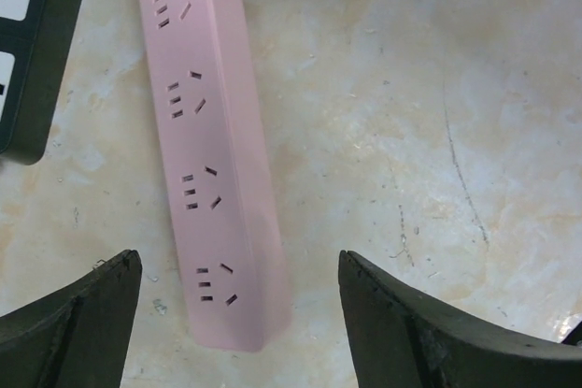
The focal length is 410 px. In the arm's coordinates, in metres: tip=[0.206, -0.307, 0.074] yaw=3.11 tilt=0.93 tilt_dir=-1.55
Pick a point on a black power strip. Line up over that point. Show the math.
Black power strip: pixel (5, 24)
Spot straight below the gripper: (241, 257)
Offset right in the image ≈ -0.109 m
Offset up in the image ≈ 0.106 m
Image right, in the arm's axes = (cos(yaw), sin(yaw)) = (cos(3.11), sin(3.11)) = (-1.000, 0.032)
Image up, in the arm's axes = (-sin(yaw), cos(yaw)) = (-0.032, -1.000)
Move = offset right · image right + offset up · image up = -0.109 · (-1.000, 0.032) + 0.106 · (-0.032, -1.000) = (0.106, -0.109) m
Target = tip + move = (0.206, -0.307) + (0.106, -0.109) = (0.312, -0.416) m
Length of the move = √(0.106² + (-0.109)²) = 0.152 m
Lined up before moving (within 0.02 m)? 0.152 ≥ 0.02, so no
